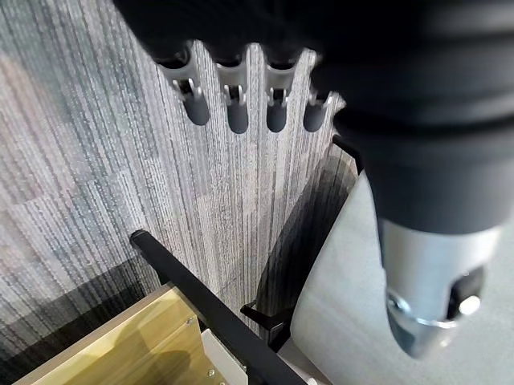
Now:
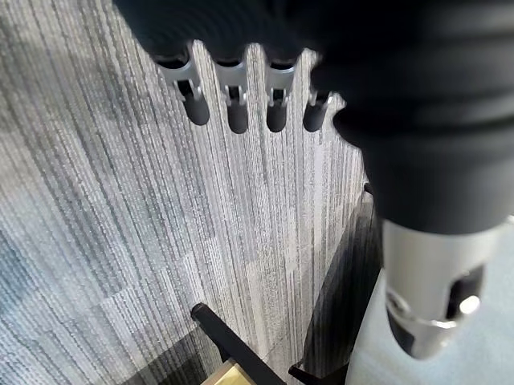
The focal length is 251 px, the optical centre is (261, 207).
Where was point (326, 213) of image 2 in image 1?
[290, 159]
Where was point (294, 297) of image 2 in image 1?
[250, 240]
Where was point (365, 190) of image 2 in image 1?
[333, 142]
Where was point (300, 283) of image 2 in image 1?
[258, 227]
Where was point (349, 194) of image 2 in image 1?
[317, 143]
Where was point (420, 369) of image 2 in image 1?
[359, 307]
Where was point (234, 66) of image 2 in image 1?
on the gripper
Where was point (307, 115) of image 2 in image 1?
on the gripper
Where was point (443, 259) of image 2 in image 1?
on the gripper
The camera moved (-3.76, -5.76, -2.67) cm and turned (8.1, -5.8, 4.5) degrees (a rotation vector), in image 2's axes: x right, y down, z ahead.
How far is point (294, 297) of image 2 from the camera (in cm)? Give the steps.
Match in image 1: (250, 240)
Lens distortion: small
Corrected for the turn = (250, 240) rotated by (-8.1, 5.8, -4.5) degrees = (280, 277)
Parallax in y = 277 - 297 = -20 px
Pixels from centre = 277 - 207 = 70 px
Depth = (focal length * move down - pixels from centre * move ahead) / parallax = (251 * (-5.76) - 70 * (-2.67)) / (-20) = (-1445.76 - (-186.9)) / (-20) = -1258.86 / (-20) = 62.9 cm
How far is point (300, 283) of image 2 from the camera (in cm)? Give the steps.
Match in image 1: (258, 227)
Lens distortion: small
Corrected for the turn = (258, 227) rotated by (-8.1, 5.8, -4.5) degrees = (287, 263)
Parallax in y = 263 - 283 = -20 px
Pixels from centre = 263 - 207 = 56 px
Depth = (focal length * move down - pixels from centre * move ahead) / parallax = (251 * (-5.76) - 56 * (-2.67)) / (-20) = (-1445.76 - (-149.52)) / (-20) = -1296.24 / (-20) = 64.8 cm
